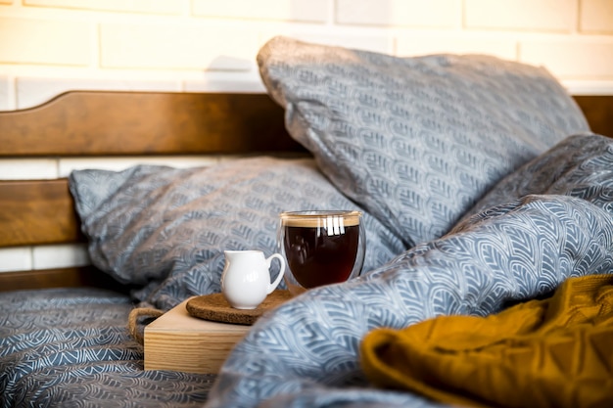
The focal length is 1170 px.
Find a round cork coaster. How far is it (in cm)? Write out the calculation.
Position in the image: (228, 312)
Endpoints: (187, 311), (291, 296)
Span in the image = √((291 − 187)² + (311 − 296)²) = 105 px
True span ≈ 11.6 cm
Distance from the camera = focal length × true span ÷ span in the image = 1170 × 11.6 ÷ 105 = 129.3 cm
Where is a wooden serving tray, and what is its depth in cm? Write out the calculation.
Position in the image: (199, 334)
Endpoints: (146, 357), (289, 296)
Span in the image = √((289 − 146)² + (357 − 296)²) = 155 px
True span ≈ 16.6 cm
Distance from the camera = focal length × true span ÷ span in the image = 1170 × 16.6 ÷ 155 = 125.3 cm
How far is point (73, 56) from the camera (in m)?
1.984
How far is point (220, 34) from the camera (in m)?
2.108
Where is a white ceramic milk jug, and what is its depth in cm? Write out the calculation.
Position in the image: (248, 278)
Endpoints: (228, 302), (275, 253)
Span in the image = √((275 − 228)² + (302 − 253)²) = 68 px
True span ≈ 7.6 cm
Distance from the camera = focal length × true span ÷ span in the image = 1170 × 7.6 ÷ 68 = 130.8 cm
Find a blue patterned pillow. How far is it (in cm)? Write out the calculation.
Position in the image: (199, 221)
Endpoints: (84, 230), (375, 218)
Span in the image = √((375 − 84)² + (230 − 218)²) = 291 px
True span ≈ 42.8 cm
Distance from the camera = focal length × true span ÷ span in the image = 1170 × 42.8 ÷ 291 = 172.1 cm
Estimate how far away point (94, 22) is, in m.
1.996
